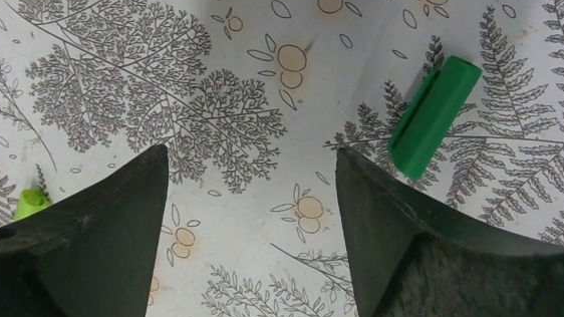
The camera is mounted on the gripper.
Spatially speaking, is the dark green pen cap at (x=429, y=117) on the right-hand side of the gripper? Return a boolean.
true

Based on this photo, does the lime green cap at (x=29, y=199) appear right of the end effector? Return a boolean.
false

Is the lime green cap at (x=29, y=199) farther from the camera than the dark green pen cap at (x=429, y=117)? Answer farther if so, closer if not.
farther

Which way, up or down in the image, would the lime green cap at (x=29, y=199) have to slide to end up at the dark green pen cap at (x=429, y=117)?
up

